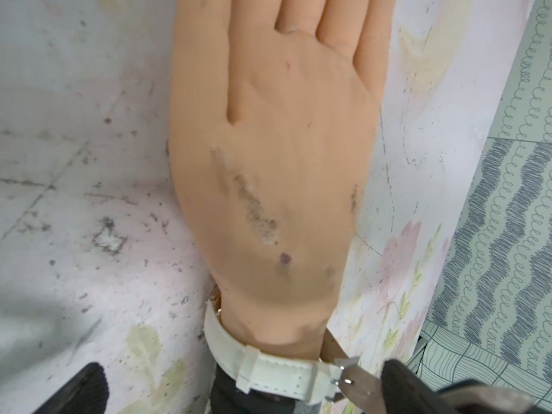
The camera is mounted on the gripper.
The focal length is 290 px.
> Robot, how far are your fingertips from the watch at column 276, row 378? Roughly is fine.
1 inch
